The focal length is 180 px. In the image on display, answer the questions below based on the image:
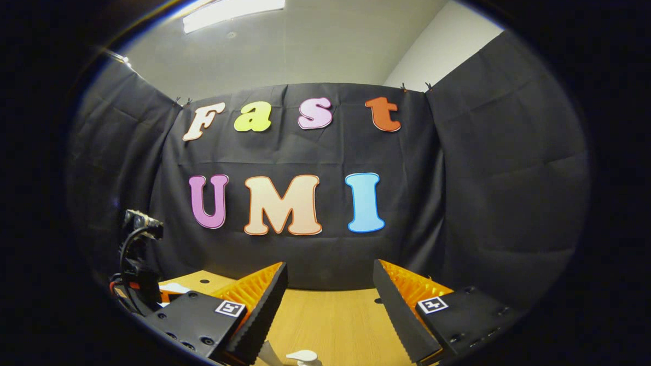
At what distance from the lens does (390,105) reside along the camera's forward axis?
0.947 m

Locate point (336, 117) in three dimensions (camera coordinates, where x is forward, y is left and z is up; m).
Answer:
(0.926, -0.062, 0.424)

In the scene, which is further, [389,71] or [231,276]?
[389,71]

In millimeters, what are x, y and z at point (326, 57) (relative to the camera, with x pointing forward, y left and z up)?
(1760, 6, 1926)

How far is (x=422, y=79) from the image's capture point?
1.186 m

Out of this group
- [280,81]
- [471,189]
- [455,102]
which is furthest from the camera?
[280,81]

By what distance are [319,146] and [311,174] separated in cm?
17.8

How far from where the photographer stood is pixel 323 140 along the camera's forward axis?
892 millimetres

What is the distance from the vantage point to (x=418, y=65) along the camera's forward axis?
1216 mm

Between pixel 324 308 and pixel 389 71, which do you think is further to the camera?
pixel 389 71

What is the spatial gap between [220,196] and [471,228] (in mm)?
1262

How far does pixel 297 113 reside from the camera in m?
0.933

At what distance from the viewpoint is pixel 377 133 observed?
0.901 meters

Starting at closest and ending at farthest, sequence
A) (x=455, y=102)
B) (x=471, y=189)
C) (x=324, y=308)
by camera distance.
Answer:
(x=324, y=308)
(x=471, y=189)
(x=455, y=102)

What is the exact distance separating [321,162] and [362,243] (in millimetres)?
492

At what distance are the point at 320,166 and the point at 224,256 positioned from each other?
757mm

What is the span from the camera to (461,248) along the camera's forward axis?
24.25 inches

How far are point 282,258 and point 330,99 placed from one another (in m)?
1.041

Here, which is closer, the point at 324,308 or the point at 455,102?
the point at 324,308

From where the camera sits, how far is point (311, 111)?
0.934m

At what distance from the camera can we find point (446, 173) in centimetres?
81.9

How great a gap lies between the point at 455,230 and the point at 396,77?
2169 millimetres

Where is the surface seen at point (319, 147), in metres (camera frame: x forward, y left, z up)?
(0.882, 0.033, 0.205)
